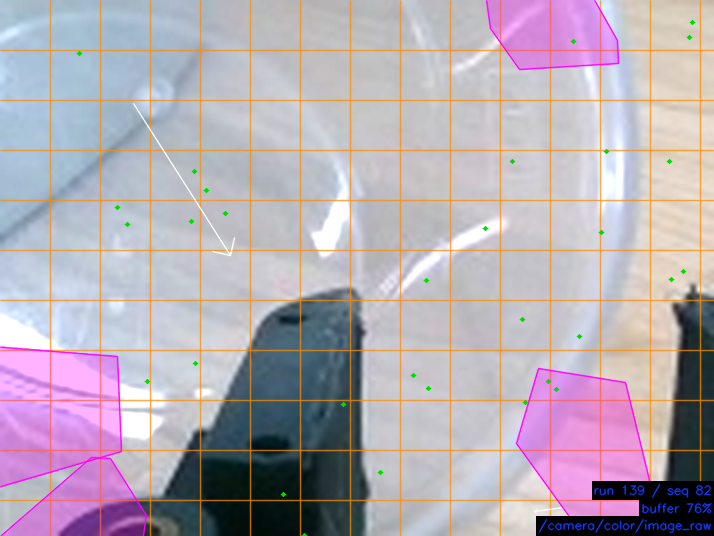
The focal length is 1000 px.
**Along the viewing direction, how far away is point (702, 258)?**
Approximately 21.4 centimeters.

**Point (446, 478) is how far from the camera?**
About 16.7 centimeters from the camera.

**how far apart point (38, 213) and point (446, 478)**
approx 9.6 centimeters

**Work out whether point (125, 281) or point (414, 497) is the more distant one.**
Point (125, 281) lies farther out.

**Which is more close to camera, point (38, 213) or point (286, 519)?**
Closer: point (286, 519)

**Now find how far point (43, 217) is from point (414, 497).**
roughly 9.3 centimeters

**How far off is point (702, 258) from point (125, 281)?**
I'd say 12.1 centimeters.

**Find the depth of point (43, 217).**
Maybe 20.1 centimeters.

